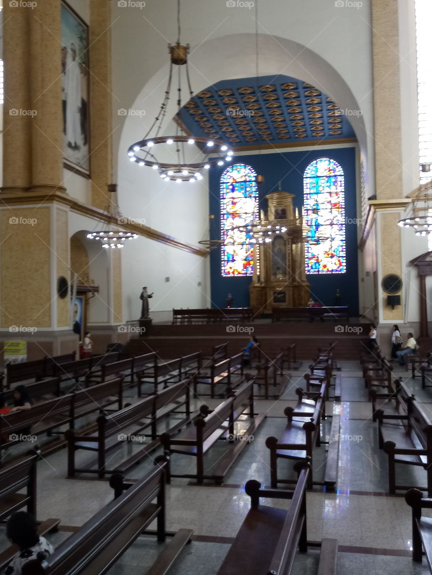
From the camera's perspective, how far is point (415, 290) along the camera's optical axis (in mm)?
15024

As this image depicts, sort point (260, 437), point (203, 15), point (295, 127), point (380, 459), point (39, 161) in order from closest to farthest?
point (380, 459)
point (260, 437)
point (39, 161)
point (203, 15)
point (295, 127)

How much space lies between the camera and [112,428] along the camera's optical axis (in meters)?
5.43

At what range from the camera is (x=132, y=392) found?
10.4m

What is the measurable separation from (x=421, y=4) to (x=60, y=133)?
12.4 metres

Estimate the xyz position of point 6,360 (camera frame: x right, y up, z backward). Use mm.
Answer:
(-5304, -1858, -12926)

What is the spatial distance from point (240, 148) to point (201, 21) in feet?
36.1

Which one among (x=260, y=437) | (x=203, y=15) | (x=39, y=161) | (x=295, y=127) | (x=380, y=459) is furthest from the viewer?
(x=295, y=127)

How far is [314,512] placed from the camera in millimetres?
4358

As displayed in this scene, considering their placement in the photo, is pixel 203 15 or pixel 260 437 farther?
pixel 203 15

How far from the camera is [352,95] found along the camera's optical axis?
52.8 feet

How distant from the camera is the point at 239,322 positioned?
2027 cm

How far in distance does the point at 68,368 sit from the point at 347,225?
19543 millimetres

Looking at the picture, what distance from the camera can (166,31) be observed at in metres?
17.1

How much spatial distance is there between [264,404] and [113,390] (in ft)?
9.42

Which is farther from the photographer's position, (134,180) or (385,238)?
(134,180)

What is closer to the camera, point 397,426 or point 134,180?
point 397,426

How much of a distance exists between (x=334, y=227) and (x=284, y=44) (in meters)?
11.7

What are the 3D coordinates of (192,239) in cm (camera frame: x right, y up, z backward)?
(-122, 251, -2643)

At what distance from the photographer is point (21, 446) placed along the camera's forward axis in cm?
660

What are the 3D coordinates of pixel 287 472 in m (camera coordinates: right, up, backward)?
(0.79, -2.04, -5.53)

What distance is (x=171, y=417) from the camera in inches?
321

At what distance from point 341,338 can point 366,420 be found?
8.91 m
